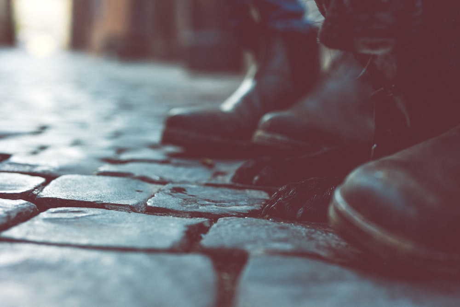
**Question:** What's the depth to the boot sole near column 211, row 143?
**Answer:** 92.4 cm

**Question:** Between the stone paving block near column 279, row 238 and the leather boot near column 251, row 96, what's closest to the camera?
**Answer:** the stone paving block

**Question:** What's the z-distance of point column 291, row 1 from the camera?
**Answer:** 102.2 cm

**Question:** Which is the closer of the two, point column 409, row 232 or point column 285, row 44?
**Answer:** point column 409, row 232

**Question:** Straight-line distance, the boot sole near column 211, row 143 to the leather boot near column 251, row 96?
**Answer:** 9.9 cm

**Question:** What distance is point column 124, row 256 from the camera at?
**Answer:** 58.9 cm

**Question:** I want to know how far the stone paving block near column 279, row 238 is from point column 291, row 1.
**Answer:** 50.2 cm

